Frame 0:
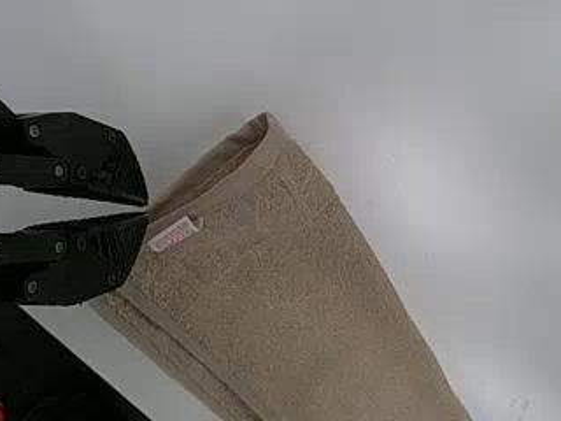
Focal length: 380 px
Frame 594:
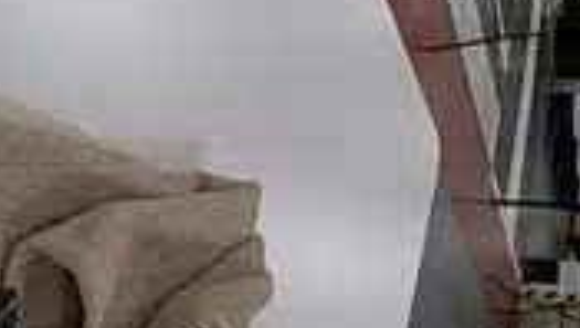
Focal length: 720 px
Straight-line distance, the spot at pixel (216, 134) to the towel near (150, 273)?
11.3 centimetres
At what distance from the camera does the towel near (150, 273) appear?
35.8 centimetres
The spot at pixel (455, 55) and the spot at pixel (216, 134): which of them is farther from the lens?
the spot at pixel (455, 55)
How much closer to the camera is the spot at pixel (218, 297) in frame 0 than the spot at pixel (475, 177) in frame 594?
471.2 centimetres
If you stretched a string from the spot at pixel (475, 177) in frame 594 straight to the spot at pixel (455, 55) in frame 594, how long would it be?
101.7 centimetres
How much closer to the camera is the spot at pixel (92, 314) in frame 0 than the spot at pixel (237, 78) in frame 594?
22.8 centimetres
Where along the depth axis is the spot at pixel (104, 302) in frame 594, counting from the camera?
32.8 centimetres
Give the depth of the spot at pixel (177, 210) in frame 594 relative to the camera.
36.4 centimetres
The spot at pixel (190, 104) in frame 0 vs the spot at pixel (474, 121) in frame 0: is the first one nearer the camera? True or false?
true
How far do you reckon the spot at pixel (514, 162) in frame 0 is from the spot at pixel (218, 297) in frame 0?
34.5 centimetres
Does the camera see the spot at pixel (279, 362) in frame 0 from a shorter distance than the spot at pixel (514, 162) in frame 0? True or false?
true
